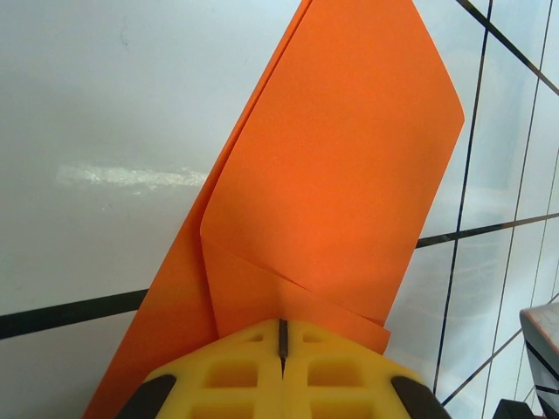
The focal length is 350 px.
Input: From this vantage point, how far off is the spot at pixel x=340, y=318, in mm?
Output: 114 mm
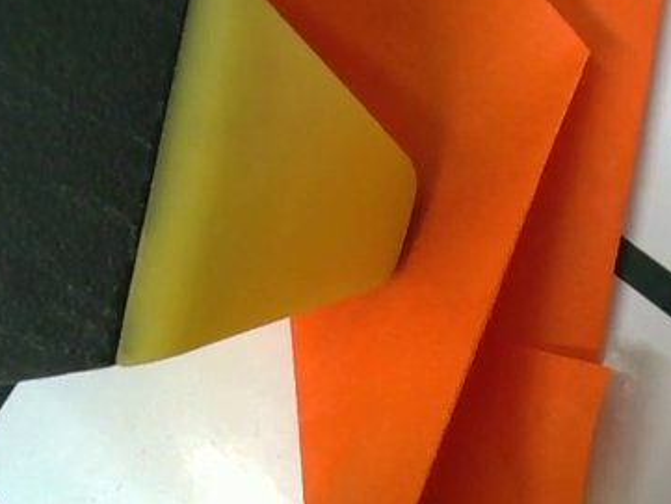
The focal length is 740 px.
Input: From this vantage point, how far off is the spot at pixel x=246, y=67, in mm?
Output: 64 mm
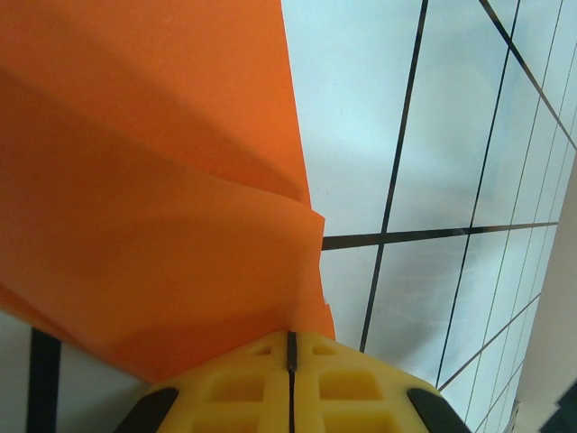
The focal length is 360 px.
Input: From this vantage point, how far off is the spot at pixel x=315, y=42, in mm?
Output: 82 mm
